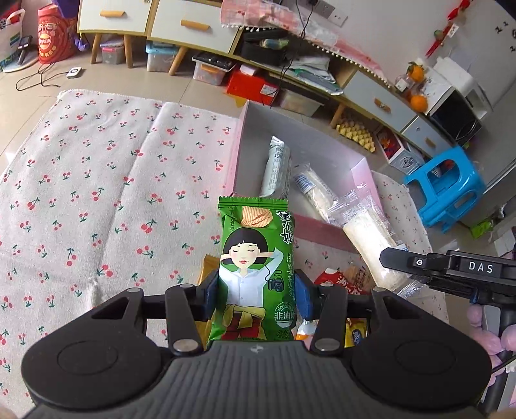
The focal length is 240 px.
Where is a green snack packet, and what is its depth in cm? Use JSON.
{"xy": [255, 296], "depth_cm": 12.7}
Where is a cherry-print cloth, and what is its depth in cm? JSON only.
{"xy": [112, 190], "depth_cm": 23.6}
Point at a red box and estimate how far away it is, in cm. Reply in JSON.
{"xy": [253, 88], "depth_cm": 98.1}
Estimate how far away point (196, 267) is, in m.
0.23
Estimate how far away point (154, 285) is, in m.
0.21
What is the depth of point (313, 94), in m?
1.01
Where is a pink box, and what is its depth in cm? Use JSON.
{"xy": [344, 170], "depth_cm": 43.8}
